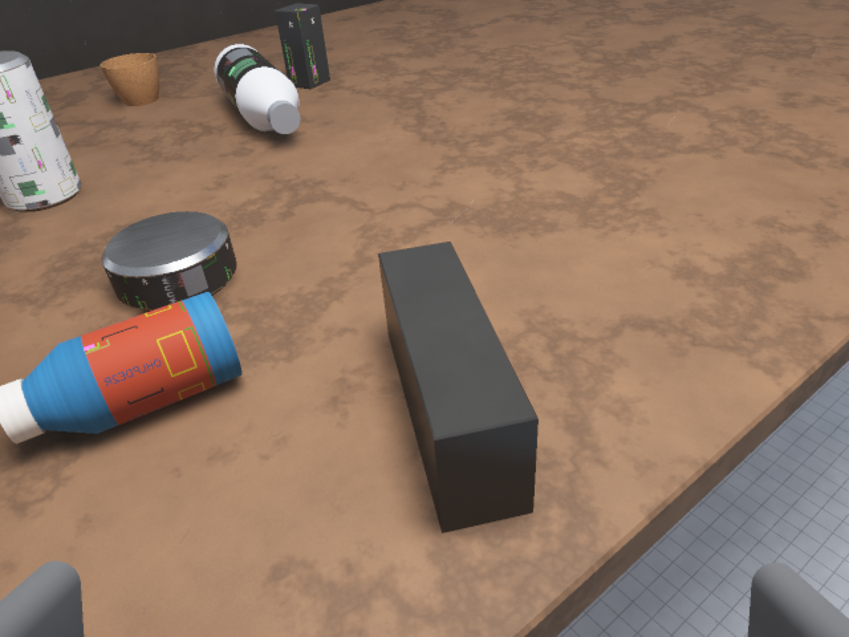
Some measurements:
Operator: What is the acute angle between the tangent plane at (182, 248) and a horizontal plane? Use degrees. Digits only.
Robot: 0
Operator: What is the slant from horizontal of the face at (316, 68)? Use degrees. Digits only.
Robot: 90
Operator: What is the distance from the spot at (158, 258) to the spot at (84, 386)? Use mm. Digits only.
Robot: 129
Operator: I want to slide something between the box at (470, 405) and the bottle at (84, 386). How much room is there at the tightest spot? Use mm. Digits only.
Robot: 85
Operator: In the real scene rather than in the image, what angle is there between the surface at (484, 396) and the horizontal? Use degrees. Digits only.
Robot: 0
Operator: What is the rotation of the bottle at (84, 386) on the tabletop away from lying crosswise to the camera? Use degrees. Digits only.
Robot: 31
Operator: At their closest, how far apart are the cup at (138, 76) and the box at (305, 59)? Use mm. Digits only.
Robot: 154
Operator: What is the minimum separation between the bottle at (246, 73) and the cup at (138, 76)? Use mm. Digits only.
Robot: 84
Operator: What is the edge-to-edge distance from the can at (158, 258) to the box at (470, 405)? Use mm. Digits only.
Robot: 133
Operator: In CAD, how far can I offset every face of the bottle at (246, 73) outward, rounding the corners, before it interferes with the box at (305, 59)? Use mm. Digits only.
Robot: 28
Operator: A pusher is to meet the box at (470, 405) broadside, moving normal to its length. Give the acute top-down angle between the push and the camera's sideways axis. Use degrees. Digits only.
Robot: 9
